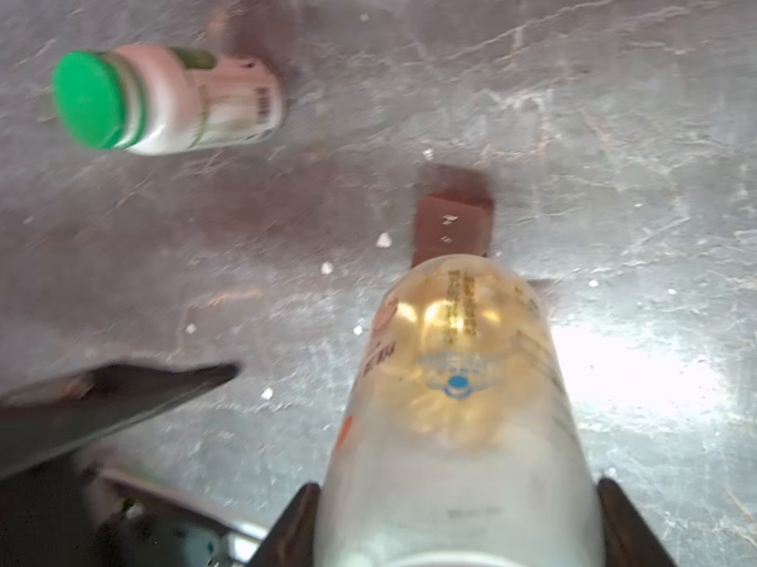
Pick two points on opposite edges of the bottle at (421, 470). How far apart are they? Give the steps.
Actual span ≈ 4.5 cm
Edges: (329, 467), (591, 477)
Span in the image = √((591 - 329)² + (477 - 467)²) = 262 px
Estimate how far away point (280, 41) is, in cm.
30.1
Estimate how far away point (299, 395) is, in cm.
35.9
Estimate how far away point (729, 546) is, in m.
0.268
